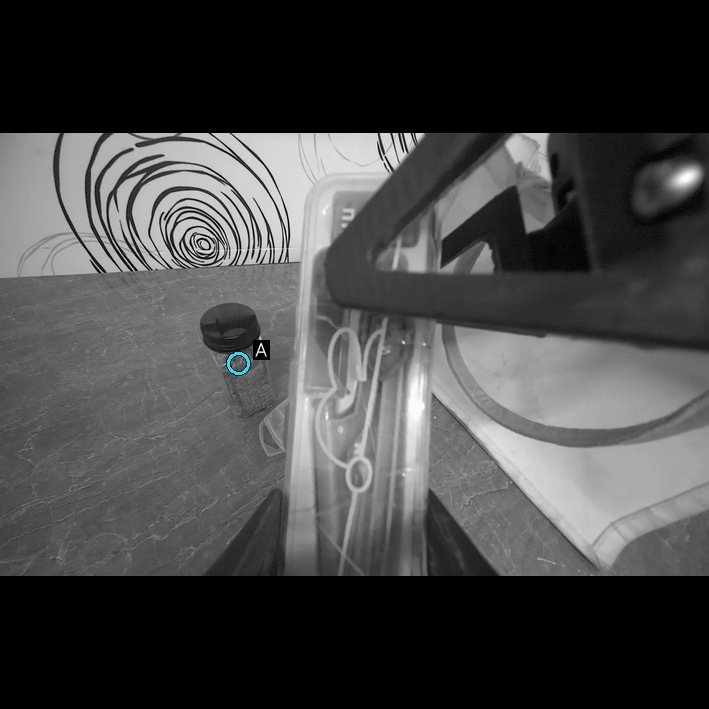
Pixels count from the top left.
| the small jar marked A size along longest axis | 107 millimetres |
